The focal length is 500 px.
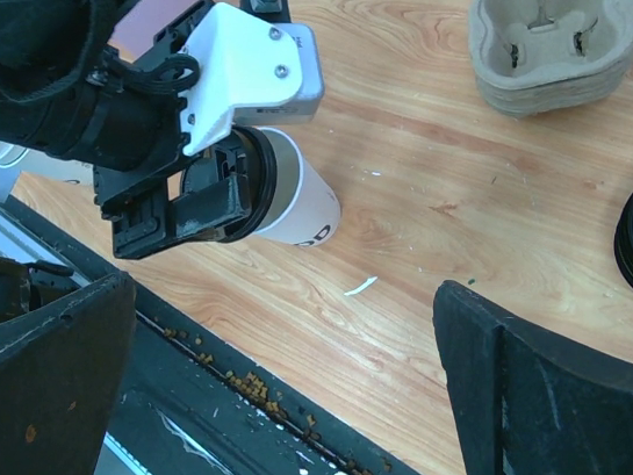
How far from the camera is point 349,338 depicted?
446mm

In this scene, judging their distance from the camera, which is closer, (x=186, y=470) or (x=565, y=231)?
(x=565, y=231)

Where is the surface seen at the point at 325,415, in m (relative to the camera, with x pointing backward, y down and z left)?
(-0.451, 0.159, -0.008)

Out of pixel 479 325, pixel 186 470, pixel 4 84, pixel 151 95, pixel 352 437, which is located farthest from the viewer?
pixel 186 470

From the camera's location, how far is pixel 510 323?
103 mm

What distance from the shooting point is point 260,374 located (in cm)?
49.1

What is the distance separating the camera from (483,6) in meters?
0.372

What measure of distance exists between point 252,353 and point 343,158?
0.686 feet

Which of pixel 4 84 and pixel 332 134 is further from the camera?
pixel 332 134

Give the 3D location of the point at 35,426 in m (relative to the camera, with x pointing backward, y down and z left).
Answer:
(-0.094, 0.036, 0.054)

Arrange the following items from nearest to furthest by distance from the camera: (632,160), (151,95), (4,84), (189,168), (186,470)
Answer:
1. (4,84)
2. (151,95)
3. (189,168)
4. (632,160)
5. (186,470)

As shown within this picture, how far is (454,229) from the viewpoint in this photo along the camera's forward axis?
42.8 cm

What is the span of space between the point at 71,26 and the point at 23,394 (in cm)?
13.1

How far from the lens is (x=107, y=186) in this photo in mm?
278

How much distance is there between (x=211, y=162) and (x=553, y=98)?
25.0 cm

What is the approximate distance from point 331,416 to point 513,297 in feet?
0.614

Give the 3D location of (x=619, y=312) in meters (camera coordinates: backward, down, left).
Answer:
(-0.364, 0.054, -0.218)

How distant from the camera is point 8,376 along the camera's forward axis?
8.5 centimetres

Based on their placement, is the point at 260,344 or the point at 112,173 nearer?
the point at 112,173

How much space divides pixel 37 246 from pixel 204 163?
506 millimetres

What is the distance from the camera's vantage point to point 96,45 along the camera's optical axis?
0.583 feet

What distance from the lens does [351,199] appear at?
0.475m

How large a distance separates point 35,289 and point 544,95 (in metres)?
0.521
